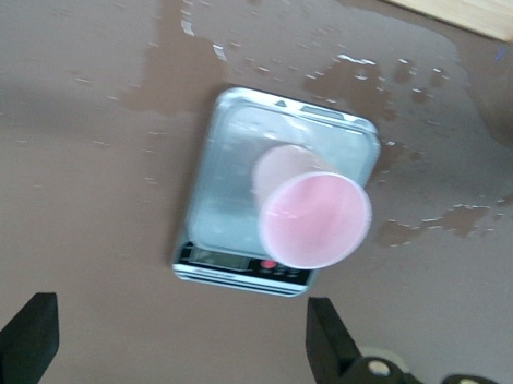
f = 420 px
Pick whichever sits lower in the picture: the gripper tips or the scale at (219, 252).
The gripper tips.
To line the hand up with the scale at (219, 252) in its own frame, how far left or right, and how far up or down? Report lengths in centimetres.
right by 2.0, then down by 5.2
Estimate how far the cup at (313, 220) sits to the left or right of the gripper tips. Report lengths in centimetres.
right by 9.1
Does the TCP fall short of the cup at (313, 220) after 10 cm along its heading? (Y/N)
Y.
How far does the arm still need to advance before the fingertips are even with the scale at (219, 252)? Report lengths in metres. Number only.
0.251
